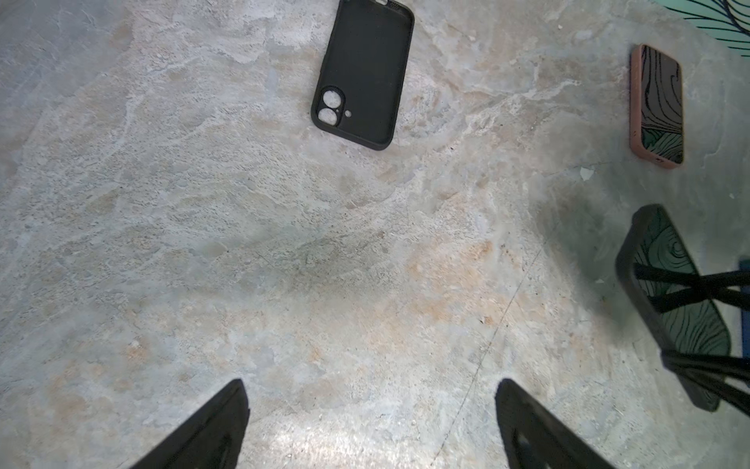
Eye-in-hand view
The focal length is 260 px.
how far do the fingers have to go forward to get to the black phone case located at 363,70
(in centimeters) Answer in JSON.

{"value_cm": 22.7}

